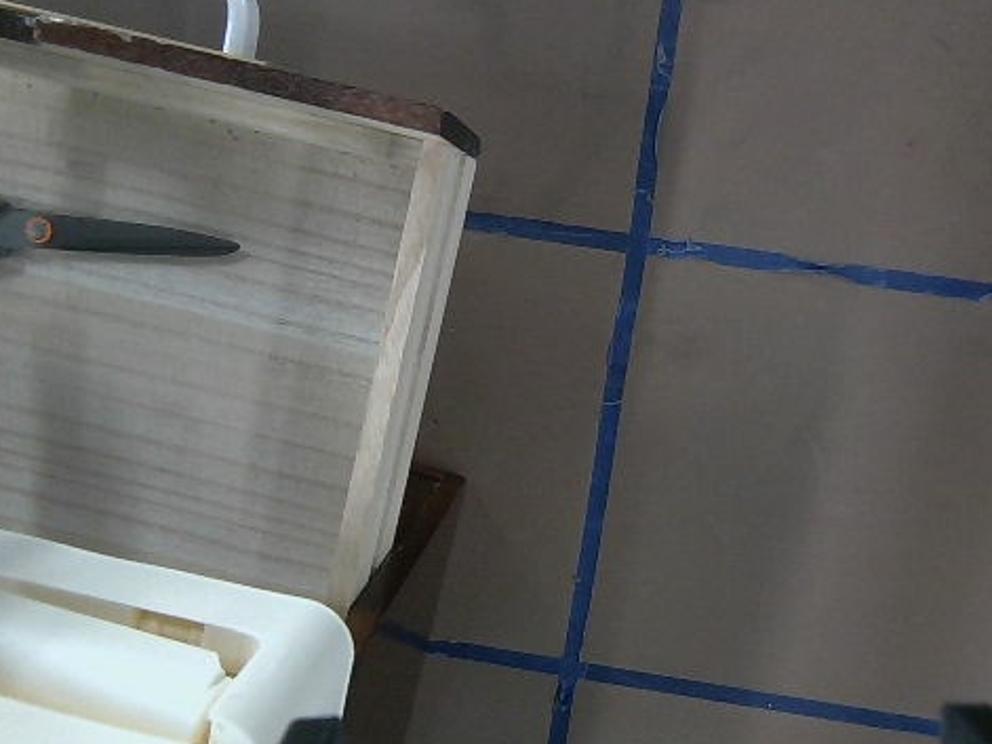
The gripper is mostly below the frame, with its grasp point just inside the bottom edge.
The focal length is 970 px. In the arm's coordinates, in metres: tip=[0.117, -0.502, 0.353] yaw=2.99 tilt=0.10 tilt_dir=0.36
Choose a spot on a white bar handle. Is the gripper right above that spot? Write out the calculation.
White bar handle: pixel (243, 9)
Going straight down, the gripper lands at: (648, 393)
Gap right in the image ≈ -0.140 m
Gap up in the image ≈ 0.164 m
Image right, in the arm's axes = (cos(yaw), sin(yaw)) = (cos(2.99), sin(2.99)) = (-0.989, 0.151)
Image up, in the arm's axes = (-sin(yaw), cos(yaw)) = (-0.151, -0.989)
Move = gap right × image right + gap up × image up = -0.140 × (-0.989, 0.151) + 0.164 × (-0.151, -0.989) = (0.114, -0.183) m
Goal = tip + move = (0.117, -0.502) + (0.114, -0.183) = (0.231, -0.685) m
Distance to move = √(0.114² + (-0.183)²) = 0.216 m
Lined up (within 0.02 m)? 0.216 ≥ 0.02, so no
